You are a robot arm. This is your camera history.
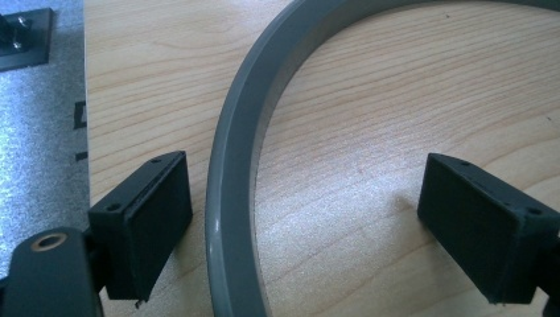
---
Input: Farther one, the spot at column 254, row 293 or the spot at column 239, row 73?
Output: the spot at column 239, row 73
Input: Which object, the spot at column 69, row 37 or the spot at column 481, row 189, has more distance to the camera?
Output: the spot at column 69, row 37
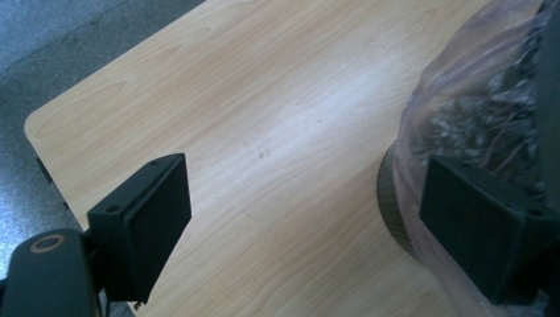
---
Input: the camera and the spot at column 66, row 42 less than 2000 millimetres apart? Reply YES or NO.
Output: YES
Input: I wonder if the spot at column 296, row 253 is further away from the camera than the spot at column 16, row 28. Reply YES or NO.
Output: NO
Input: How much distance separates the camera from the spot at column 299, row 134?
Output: approximately 387 millimetres
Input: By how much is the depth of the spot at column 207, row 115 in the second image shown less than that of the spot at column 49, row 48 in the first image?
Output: 627 millimetres
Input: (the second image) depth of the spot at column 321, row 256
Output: approximately 359 millimetres
